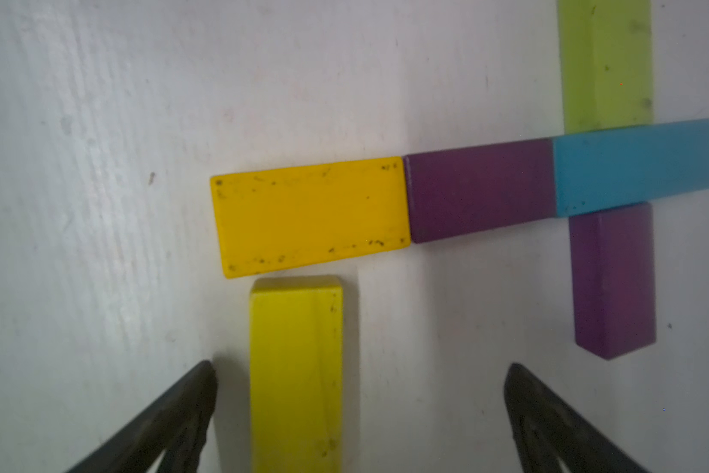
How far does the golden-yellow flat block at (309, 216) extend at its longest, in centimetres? About 5.8 centimetres.
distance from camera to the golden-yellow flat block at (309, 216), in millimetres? About 88 millimetres.
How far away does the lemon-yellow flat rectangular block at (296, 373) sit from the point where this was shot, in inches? About 3.5 inches.
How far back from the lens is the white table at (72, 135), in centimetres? About 8.3 centimetres.
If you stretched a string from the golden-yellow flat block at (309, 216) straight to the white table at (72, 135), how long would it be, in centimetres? About 7.1 centimetres.
